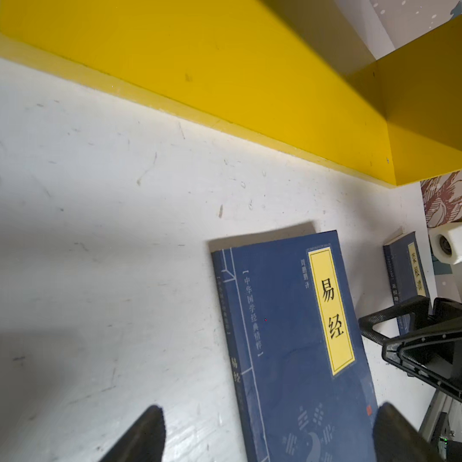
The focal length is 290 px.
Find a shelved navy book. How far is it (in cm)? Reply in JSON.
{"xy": [306, 398], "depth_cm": 19.6}
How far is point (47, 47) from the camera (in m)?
0.104
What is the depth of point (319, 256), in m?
0.231
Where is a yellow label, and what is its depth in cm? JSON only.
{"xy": [326, 285], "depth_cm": 23.1}
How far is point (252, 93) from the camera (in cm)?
19.8
